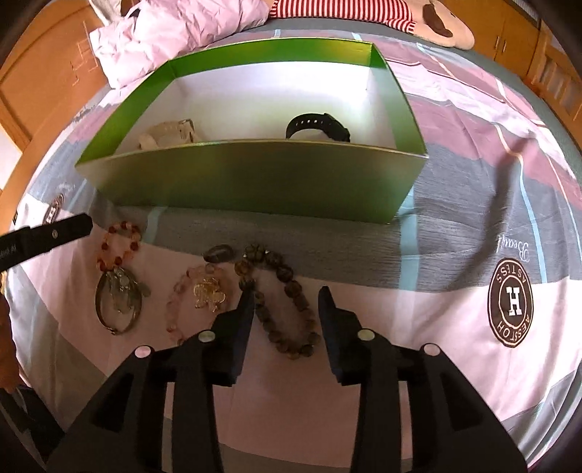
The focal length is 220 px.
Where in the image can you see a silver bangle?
(118, 302)

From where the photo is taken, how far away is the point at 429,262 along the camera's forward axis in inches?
5.43

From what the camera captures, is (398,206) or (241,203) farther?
(241,203)

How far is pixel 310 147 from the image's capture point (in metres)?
0.101

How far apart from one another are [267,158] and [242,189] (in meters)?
0.038

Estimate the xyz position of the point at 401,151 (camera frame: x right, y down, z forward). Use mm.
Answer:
(55, -42, 93)

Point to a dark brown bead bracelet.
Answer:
(287, 298)

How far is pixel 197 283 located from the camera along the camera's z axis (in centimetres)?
15.0

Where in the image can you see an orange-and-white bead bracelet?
[118,247]

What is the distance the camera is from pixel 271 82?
24.1 cm

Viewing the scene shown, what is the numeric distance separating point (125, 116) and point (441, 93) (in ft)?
1.449

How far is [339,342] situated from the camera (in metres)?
0.078

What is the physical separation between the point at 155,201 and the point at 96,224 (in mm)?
98

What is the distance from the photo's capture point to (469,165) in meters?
0.173

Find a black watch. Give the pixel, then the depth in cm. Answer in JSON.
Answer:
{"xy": [316, 125], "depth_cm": 18.6}

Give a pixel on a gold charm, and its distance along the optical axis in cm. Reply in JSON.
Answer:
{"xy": [199, 294], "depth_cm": 14.6}

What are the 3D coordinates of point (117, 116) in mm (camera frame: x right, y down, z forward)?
(-184, -131, 163)

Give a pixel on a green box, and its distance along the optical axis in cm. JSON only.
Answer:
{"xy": [254, 174], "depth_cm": 12.7}

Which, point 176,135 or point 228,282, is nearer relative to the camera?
point 228,282

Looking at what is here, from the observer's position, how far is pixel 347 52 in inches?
7.41

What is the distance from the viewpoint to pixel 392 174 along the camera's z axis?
107mm

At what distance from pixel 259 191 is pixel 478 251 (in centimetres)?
17.8

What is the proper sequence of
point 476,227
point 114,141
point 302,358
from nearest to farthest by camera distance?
1. point 302,358
2. point 476,227
3. point 114,141
